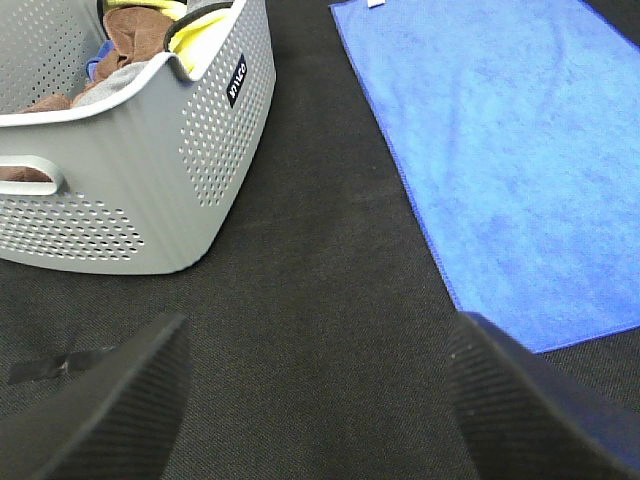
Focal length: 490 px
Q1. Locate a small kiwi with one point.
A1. not in frame

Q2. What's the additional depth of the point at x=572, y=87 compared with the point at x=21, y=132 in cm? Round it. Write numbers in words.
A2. twenty-four centimetres

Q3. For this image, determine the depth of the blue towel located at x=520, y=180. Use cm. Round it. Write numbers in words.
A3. forty-seven centimetres

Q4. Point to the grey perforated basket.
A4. x=151, y=200

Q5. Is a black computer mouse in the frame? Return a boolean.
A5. false

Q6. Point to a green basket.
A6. green basket not visible

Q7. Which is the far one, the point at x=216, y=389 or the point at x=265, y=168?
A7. the point at x=265, y=168

